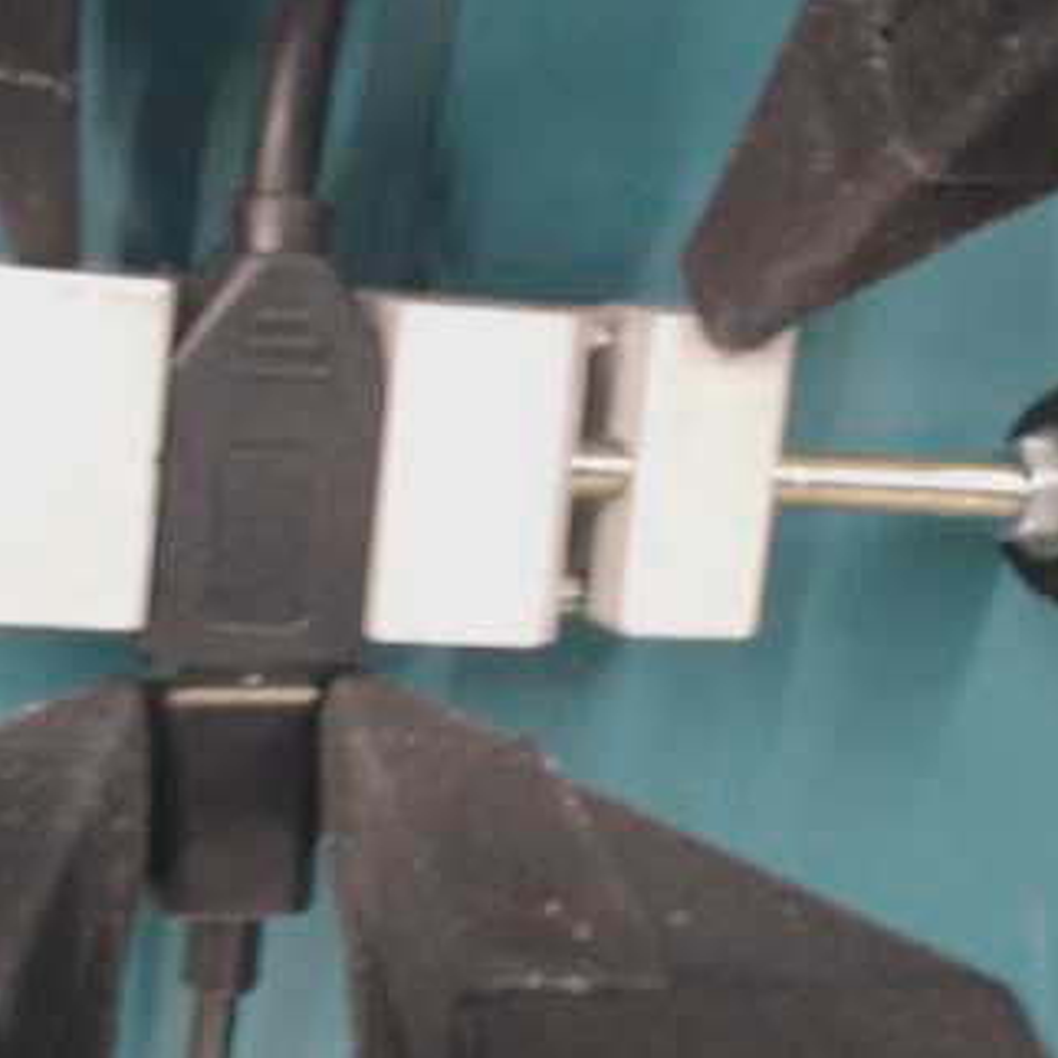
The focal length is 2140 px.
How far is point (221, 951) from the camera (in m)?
0.173
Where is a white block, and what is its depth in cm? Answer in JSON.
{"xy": [47, 359], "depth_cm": 15.8}
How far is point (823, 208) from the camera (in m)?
0.132
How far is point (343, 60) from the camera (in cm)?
16.9
